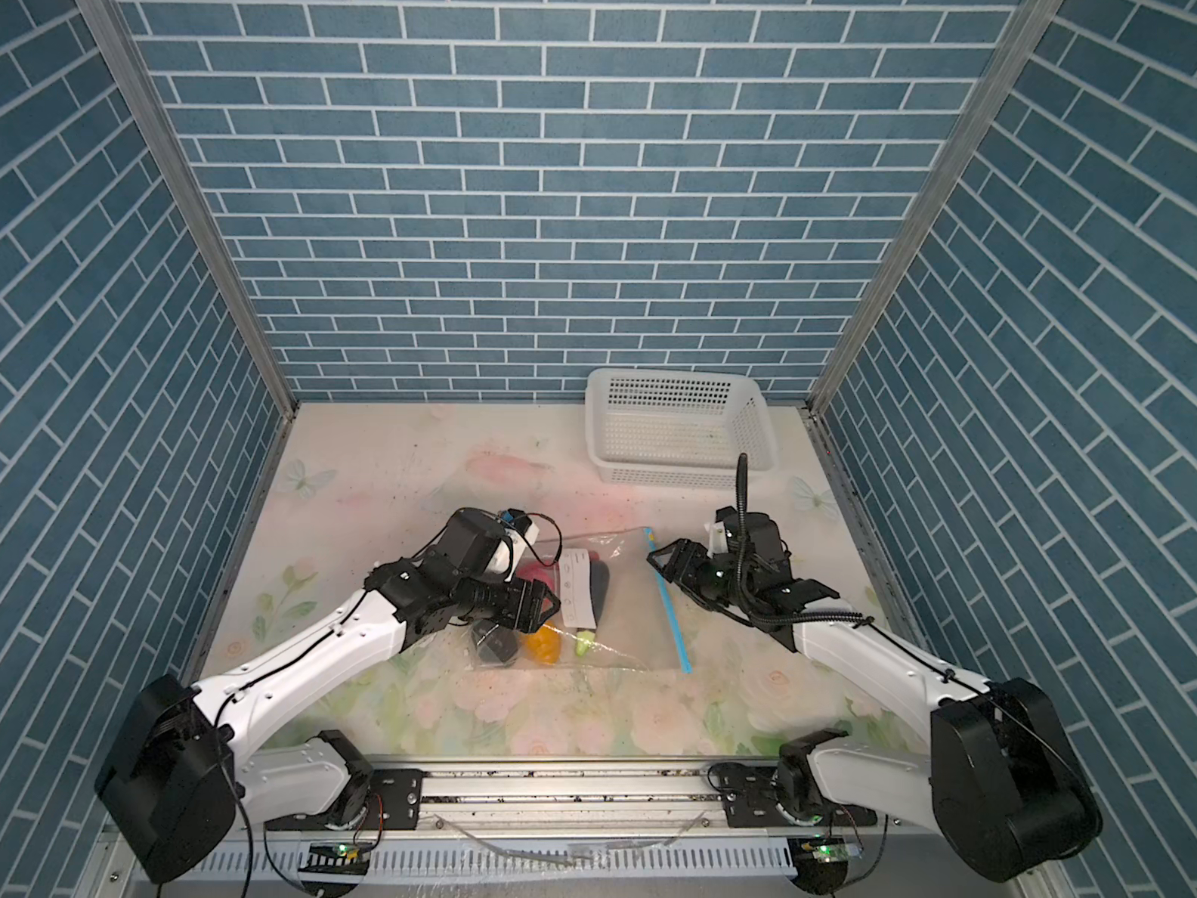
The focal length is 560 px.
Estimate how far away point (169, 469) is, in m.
0.861
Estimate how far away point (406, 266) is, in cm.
101.0
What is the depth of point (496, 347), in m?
1.156
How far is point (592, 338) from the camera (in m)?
1.132
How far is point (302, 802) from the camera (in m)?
0.586
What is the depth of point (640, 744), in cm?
80.4
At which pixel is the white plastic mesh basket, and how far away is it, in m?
(663, 428), 1.189 m
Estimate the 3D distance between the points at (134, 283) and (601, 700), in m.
0.914
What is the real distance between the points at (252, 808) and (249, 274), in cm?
87.0
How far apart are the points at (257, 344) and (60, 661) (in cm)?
65.1
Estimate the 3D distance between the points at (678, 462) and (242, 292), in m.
0.900
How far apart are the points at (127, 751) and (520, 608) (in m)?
0.399
